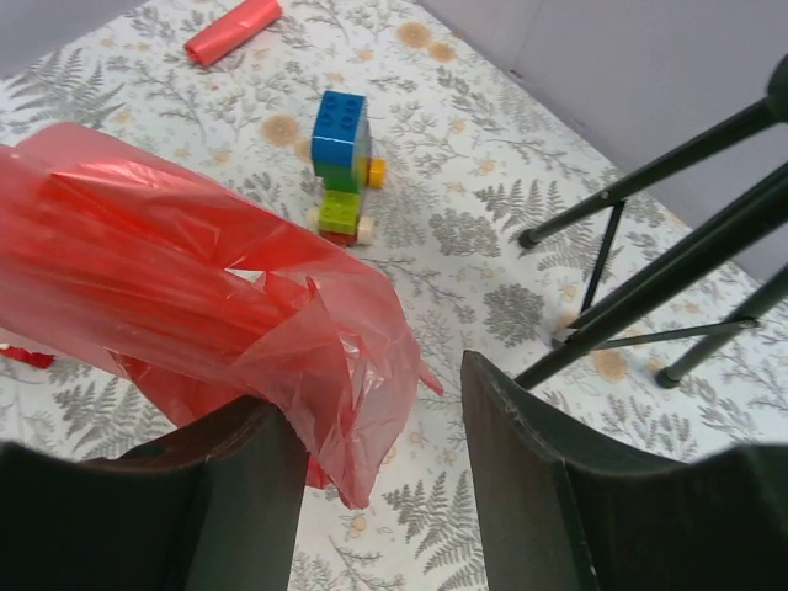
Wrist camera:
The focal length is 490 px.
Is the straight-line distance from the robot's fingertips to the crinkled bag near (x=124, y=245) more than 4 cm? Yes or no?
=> Yes
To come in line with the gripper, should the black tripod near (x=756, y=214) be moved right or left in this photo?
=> left
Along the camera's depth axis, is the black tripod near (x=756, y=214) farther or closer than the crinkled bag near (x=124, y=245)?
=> farther
